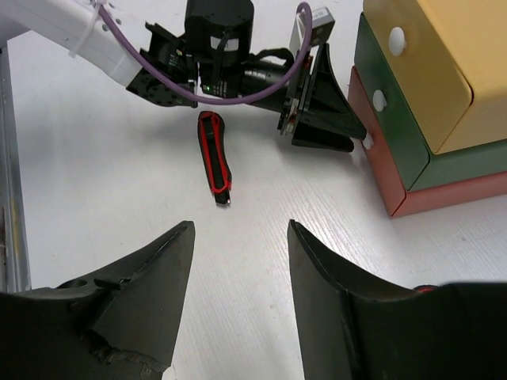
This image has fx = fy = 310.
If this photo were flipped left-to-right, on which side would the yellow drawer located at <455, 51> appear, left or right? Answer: Left.
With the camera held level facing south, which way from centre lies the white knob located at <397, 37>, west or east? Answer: West.
